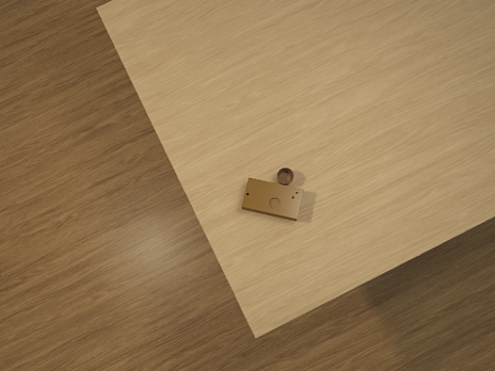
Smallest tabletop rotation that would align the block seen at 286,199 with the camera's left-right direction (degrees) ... 13°
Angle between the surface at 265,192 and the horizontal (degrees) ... 0°
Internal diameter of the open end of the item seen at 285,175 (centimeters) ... 4 cm
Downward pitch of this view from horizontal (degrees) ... 76°
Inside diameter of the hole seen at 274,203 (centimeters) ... 3 cm
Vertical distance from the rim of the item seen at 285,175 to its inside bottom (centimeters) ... 3 cm
